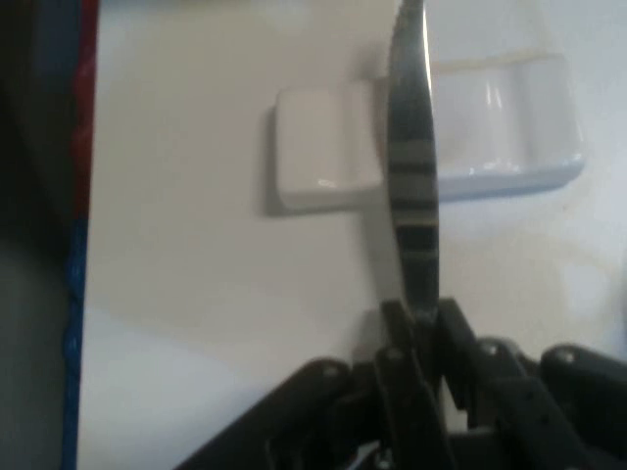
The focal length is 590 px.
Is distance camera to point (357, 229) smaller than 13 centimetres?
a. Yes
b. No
b.
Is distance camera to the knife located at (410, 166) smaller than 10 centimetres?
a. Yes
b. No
b.
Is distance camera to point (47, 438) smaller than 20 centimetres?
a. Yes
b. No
b.
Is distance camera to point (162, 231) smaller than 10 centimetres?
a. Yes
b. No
b.
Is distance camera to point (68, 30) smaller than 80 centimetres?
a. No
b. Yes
b.
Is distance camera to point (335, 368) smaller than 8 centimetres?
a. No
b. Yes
a.
